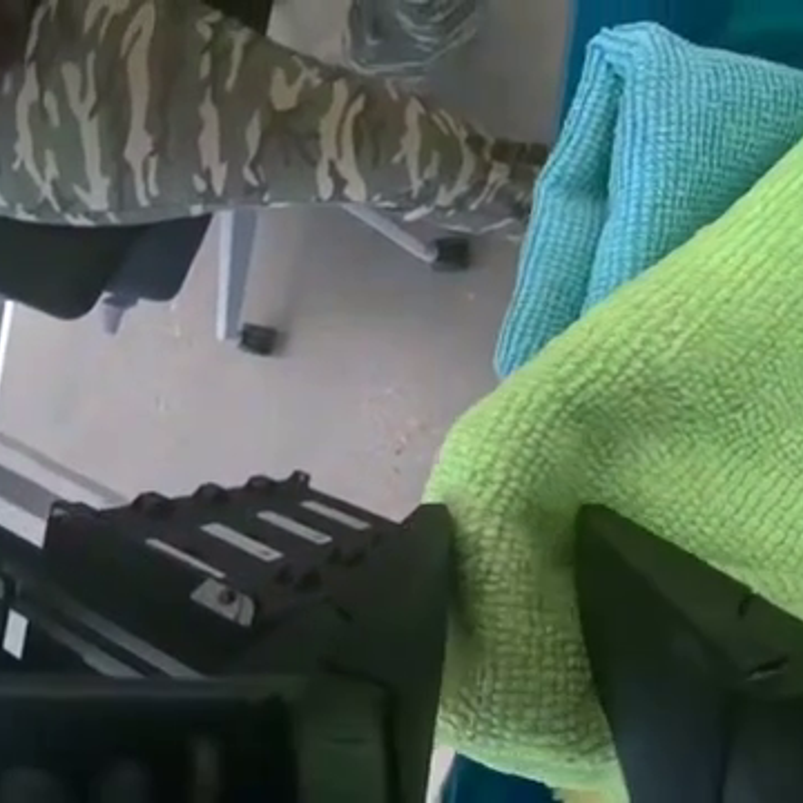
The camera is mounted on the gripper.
Quick one: in the image, is the lime green towel near (511,556) down or up from the turquoise towel near (621,155)?
down
Would the turquoise towel near (621,155) have to shift to the right or to the left to be centred horizontally in the shot?
left
Does a forward move of 0.08m take the gripper's fingertips past the turquoise towel near (621,155)?
Yes.
